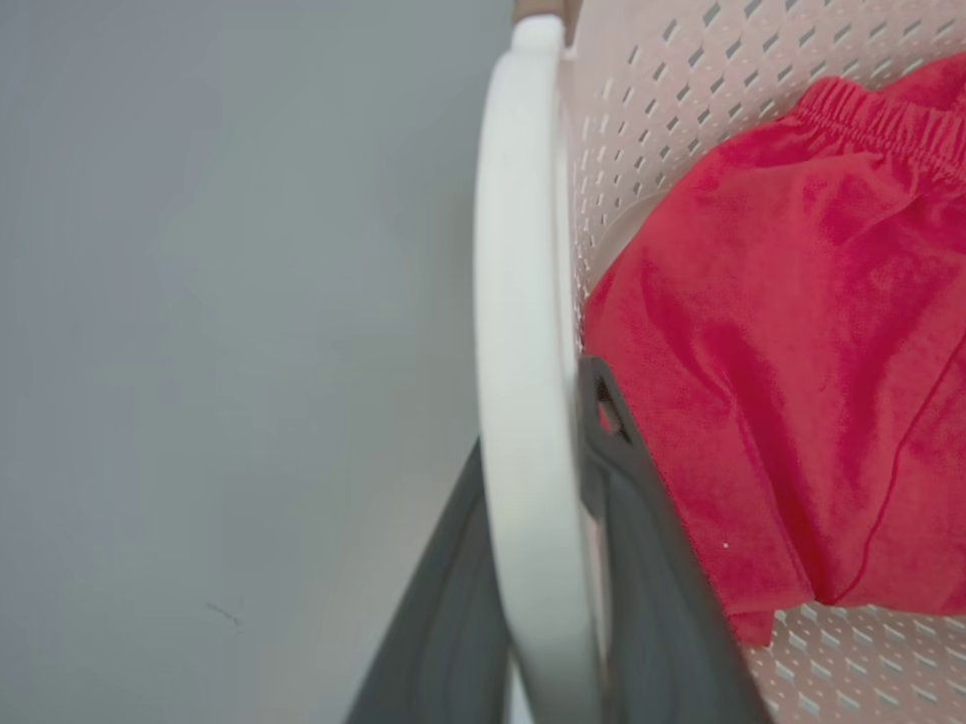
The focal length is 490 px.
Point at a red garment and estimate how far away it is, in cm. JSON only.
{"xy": [887, 310], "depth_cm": 13.9}
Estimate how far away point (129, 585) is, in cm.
19.8
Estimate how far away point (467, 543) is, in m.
0.06
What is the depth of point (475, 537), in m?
0.06
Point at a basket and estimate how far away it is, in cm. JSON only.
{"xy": [631, 78], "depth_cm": 12.4}
